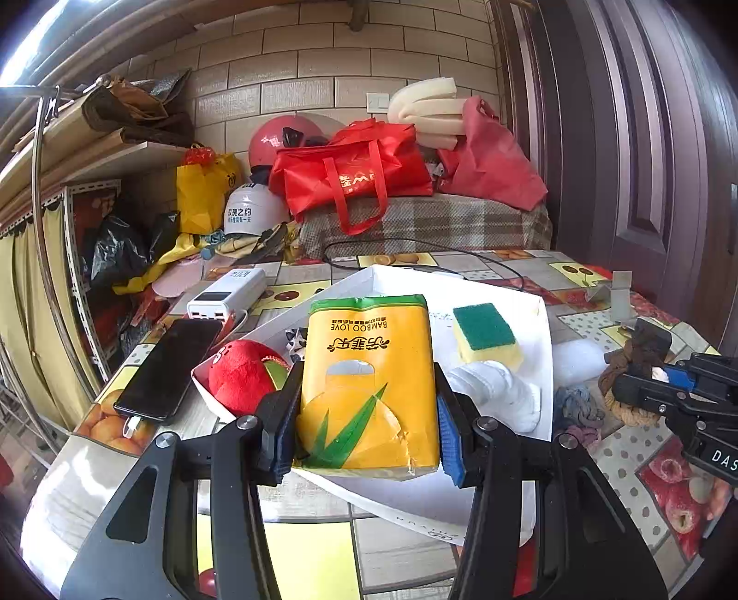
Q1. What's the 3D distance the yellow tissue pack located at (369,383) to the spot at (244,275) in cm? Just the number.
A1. 38.2

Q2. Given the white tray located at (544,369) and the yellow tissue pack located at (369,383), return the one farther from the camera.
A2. white tray

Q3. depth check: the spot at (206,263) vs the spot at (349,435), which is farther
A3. spot at (206,263)

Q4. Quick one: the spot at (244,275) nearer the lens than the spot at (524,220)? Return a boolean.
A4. True

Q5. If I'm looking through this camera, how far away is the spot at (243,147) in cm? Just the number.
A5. 85.4

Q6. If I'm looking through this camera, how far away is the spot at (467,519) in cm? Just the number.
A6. 12.1

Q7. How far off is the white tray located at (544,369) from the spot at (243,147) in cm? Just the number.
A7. 107.8

